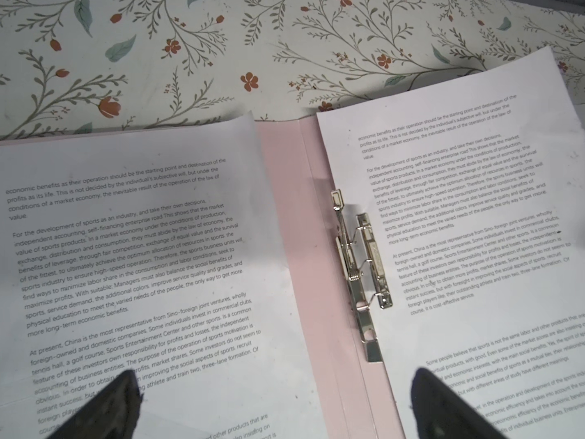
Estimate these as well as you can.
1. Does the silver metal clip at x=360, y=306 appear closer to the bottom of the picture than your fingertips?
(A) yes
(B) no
B
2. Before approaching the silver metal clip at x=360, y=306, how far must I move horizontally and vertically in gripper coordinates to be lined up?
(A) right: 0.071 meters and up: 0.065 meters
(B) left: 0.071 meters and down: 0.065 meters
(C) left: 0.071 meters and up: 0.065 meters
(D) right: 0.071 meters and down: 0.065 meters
D
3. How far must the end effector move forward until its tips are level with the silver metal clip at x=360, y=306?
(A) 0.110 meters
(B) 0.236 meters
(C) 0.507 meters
A
